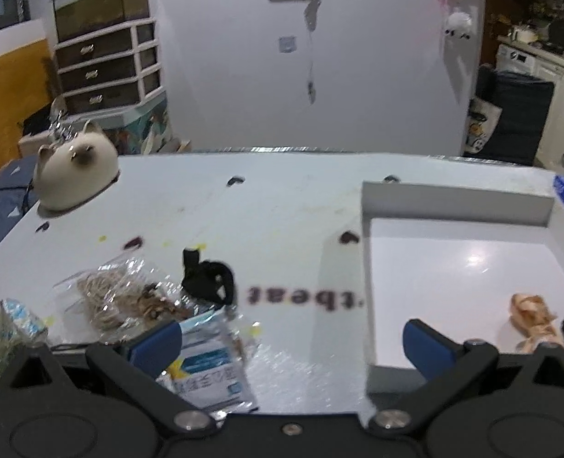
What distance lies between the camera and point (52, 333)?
321mm

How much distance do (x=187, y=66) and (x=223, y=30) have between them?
195 millimetres

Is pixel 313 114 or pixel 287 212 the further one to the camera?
pixel 313 114

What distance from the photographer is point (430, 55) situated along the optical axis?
98.6 centimetres

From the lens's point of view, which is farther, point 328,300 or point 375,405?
point 328,300

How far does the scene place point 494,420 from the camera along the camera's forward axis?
4.7 centimetres

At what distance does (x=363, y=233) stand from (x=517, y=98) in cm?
114.4

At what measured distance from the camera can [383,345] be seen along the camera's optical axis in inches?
11.77

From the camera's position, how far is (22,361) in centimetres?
6.5

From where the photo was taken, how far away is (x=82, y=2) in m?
0.809

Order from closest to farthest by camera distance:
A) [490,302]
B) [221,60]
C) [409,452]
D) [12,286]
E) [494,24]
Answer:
[409,452]
[490,302]
[12,286]
[221,60]
[494,24]

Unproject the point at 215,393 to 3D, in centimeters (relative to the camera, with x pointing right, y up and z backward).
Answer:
(-5.7, -13.9, -26.3)

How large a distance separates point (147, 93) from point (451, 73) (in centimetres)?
106.2

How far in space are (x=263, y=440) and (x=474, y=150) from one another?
144.3cm

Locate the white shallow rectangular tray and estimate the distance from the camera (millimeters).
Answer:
(453, 202), 432 millimeters

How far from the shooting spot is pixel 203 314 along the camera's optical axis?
0.301m

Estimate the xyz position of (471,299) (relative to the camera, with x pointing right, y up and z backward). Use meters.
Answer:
(0.208, -0.077, -0.328)

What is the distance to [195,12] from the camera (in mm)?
997
